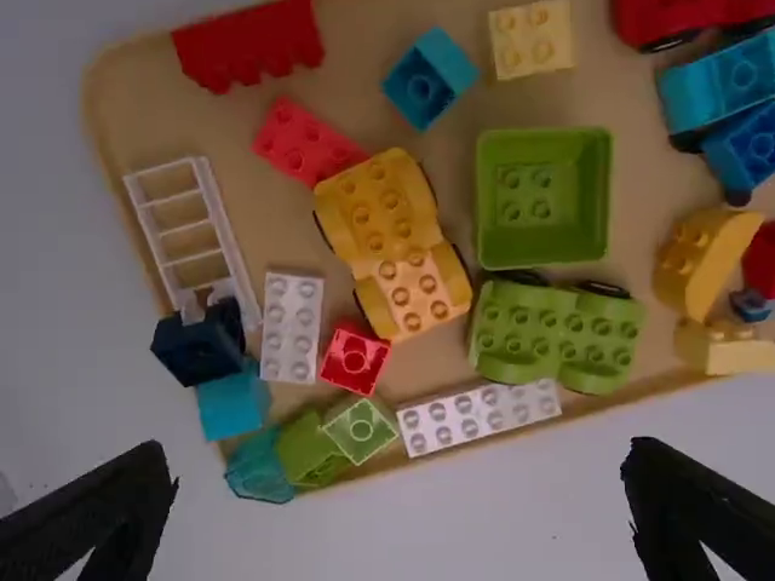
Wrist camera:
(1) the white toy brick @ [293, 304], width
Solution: 3.0 centimeters
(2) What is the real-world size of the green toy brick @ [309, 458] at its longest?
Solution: 4.4 centimeters
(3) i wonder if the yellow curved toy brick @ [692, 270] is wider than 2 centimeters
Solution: yes
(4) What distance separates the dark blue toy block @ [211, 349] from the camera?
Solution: 22.5 centimeters
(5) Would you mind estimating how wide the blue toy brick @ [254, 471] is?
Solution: 3.1 centimeters
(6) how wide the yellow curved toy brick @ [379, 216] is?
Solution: 5.0 centimeters
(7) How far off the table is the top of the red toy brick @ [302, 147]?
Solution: 1.7 centimeters
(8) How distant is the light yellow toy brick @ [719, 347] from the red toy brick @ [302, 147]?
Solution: 25.3 centimeters
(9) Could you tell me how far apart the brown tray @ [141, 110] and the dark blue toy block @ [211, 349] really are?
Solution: 13.1 centimeters
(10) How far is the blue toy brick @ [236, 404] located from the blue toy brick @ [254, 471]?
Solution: 4.0 centimeters
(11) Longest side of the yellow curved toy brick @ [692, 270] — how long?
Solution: 6.0 centimeters
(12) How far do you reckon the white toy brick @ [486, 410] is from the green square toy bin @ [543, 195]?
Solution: 12.9 centimeters
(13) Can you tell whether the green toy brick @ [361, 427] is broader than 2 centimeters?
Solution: yes
